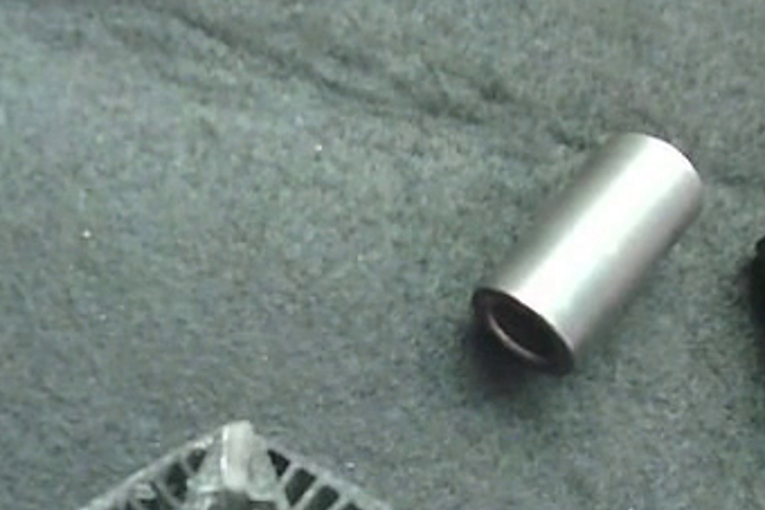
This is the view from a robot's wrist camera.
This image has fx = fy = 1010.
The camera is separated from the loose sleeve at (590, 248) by 133 mm.
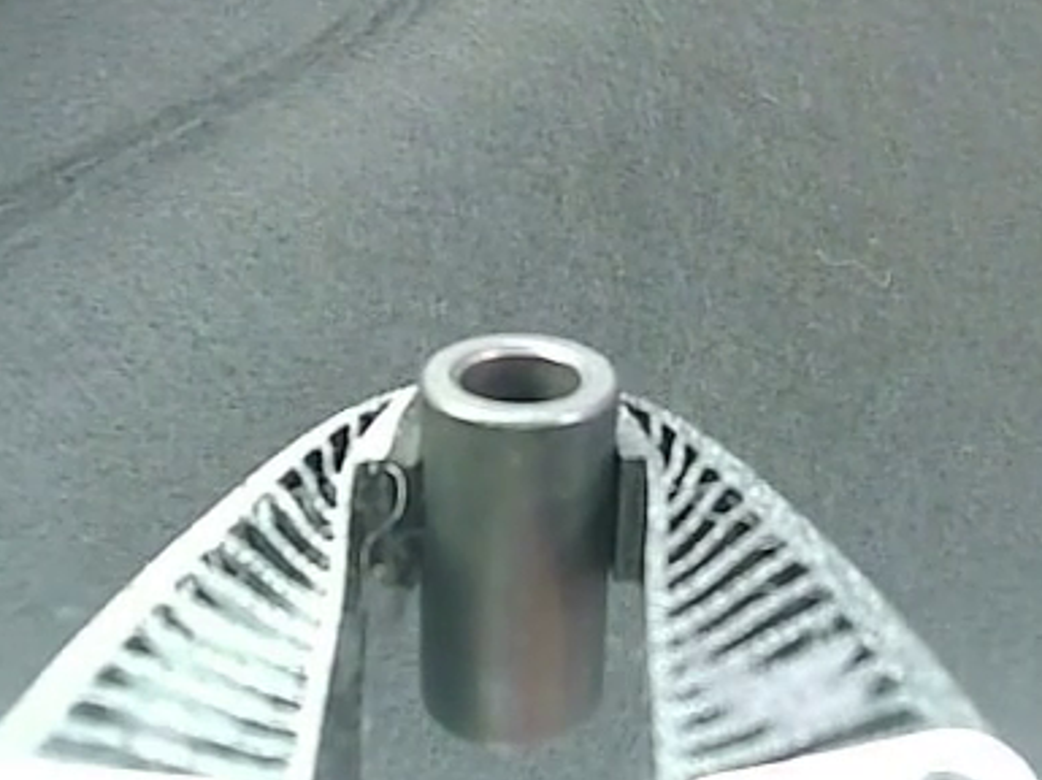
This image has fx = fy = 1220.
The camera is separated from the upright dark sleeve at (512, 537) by 120 mm.
